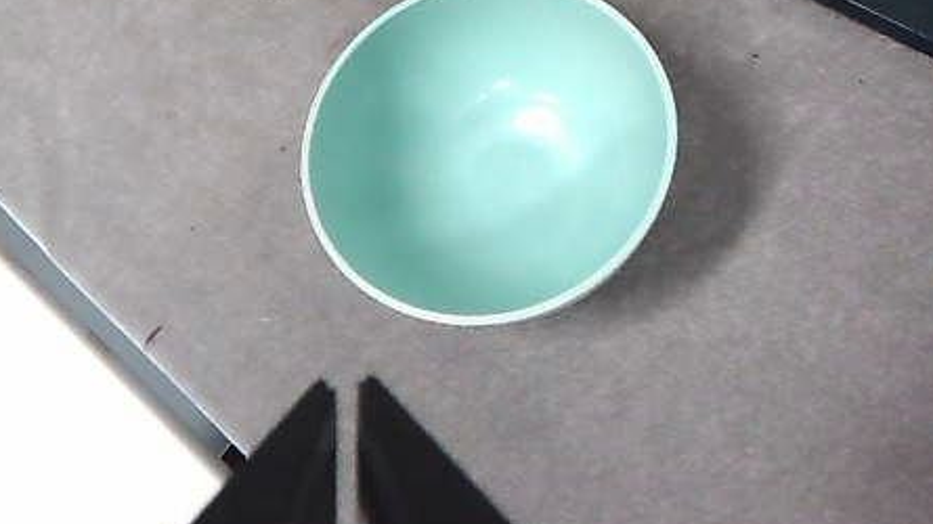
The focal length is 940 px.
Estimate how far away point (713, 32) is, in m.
0.344
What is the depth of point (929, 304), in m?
0.291
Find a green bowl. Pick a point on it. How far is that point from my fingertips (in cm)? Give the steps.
Where the fingertips would meet: pixel (349, 410), depth ≈ 12.3 cm
Green bowl: pixel (489, 143), depth ≈ 35.6 cm
Ahead = object depth - fingertip depth = 35.6 - 12.3 = 23.3 cm
Right of the fingertips ≈ 5.5 cm
Down from the fingertips ≈ -4.5 cm
Straight-line distance = sqrt(ahead^2 + right^2 + down^2) = sqrt(23.3^2 + 5.5^2 + (-4.5)^2) = 24.4 cm
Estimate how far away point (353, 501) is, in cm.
33.1
